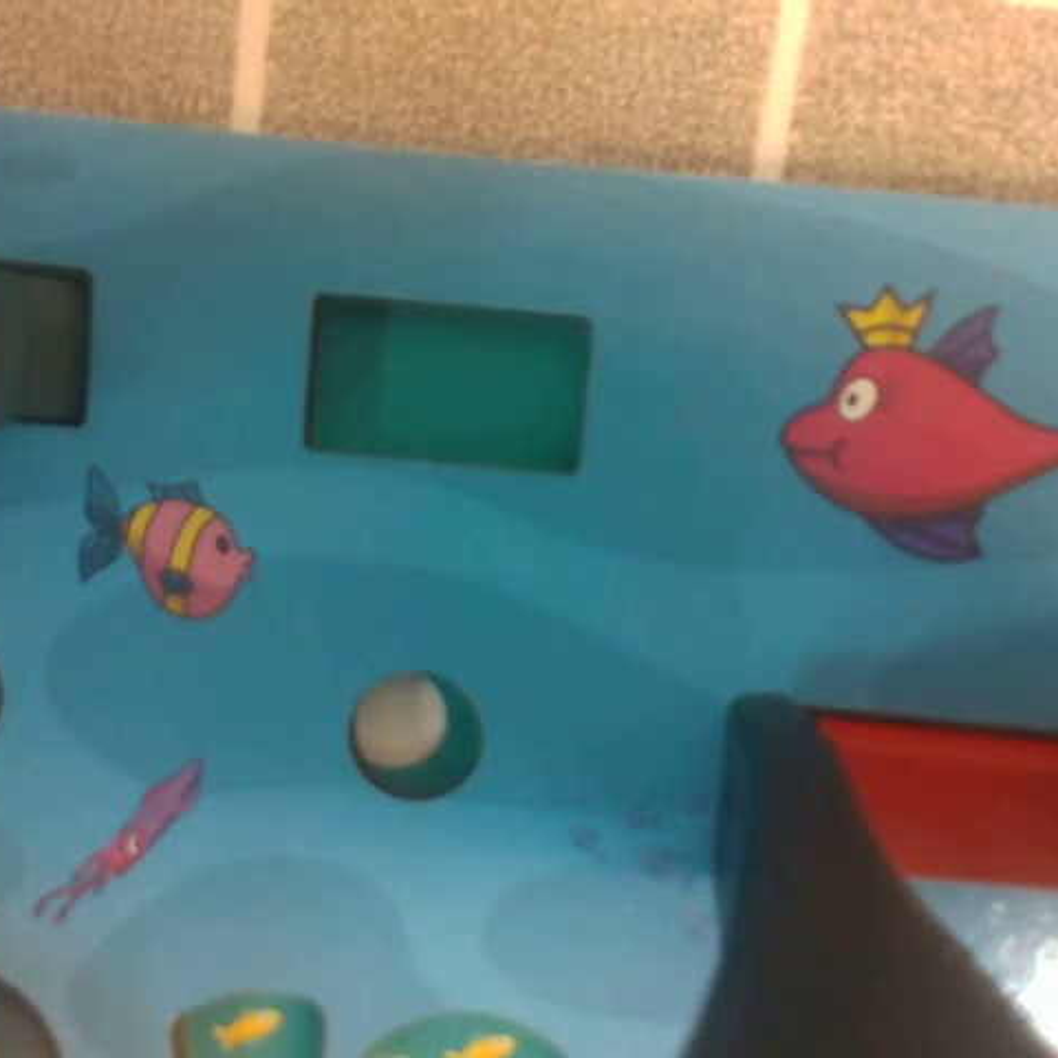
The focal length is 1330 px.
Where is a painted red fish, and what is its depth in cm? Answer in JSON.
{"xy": [186, 552], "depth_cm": 12.5}
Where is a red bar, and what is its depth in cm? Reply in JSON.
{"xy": [962, 803], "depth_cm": 11.7}
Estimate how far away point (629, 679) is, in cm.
12.4
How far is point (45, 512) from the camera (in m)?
0.125
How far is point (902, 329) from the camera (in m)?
0.119
